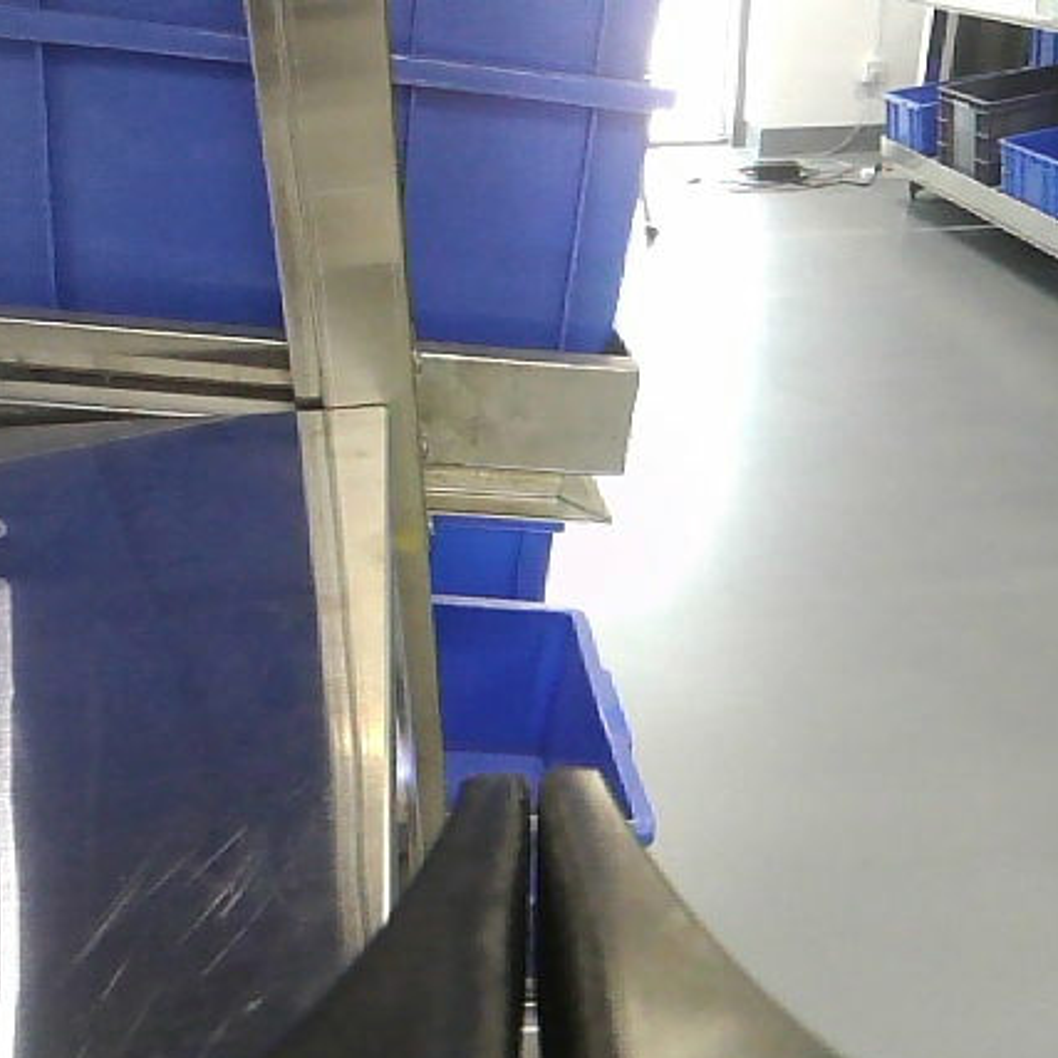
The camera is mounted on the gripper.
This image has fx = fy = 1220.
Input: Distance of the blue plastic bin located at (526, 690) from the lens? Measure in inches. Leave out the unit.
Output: 51.1
